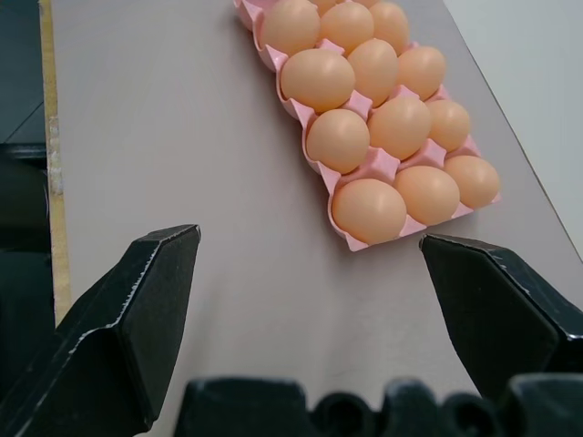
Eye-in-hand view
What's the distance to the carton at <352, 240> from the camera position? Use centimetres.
20.3 cm.
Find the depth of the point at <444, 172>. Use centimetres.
24.4 cm.
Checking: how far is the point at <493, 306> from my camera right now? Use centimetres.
7.1 cm.
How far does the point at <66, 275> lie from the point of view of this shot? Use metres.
0.175 m.
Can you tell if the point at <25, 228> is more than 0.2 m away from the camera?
Yes.
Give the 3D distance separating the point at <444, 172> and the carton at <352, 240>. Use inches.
3.6 in.
